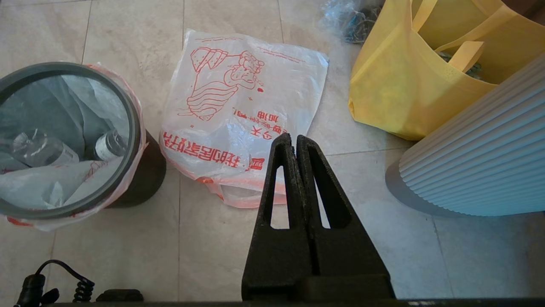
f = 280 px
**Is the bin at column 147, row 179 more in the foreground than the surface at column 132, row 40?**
Yes

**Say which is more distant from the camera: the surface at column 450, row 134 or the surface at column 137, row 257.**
The surface at column 137, row 257

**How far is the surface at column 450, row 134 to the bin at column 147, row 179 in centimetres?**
54.6 cm

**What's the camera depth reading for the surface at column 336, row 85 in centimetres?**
72.3 cm

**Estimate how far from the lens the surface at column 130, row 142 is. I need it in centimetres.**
44.5 cm

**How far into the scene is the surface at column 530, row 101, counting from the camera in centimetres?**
23.6 cm

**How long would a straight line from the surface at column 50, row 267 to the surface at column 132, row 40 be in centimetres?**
60.4 cm

